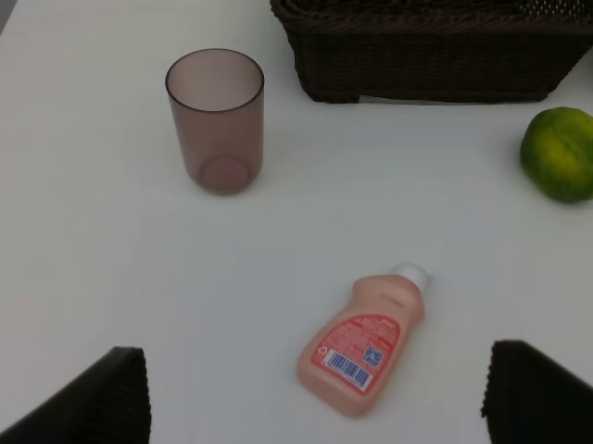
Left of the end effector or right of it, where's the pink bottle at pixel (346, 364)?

Right

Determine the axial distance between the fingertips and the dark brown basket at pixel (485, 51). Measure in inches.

15.3 in

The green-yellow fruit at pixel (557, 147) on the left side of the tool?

No

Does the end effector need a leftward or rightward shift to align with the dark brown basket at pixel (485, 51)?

Right

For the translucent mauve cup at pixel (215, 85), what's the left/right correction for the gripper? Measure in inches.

Left 2.7 in

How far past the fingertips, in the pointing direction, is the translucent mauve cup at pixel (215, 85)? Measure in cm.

34.3 cm

